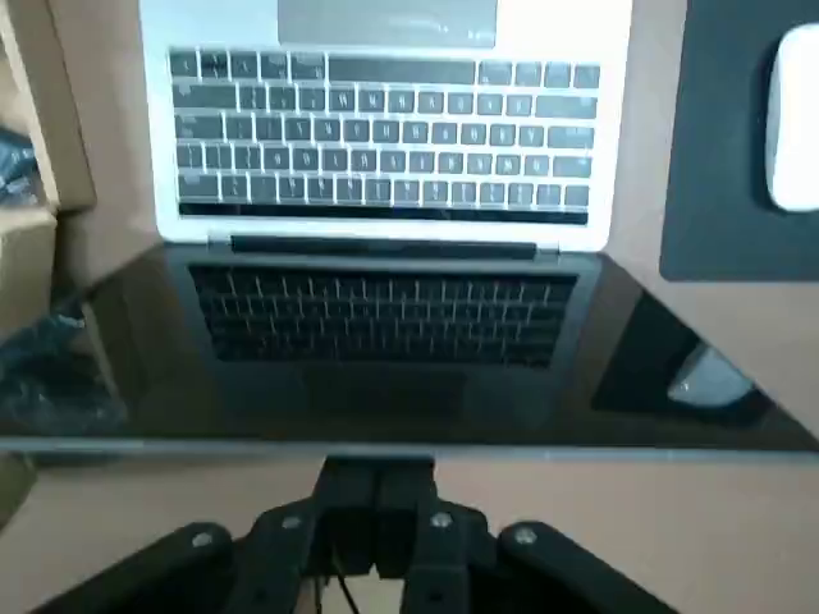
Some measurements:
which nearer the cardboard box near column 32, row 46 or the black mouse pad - The cardboard box
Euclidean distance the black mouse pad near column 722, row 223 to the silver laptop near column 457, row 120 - 0.198 metres
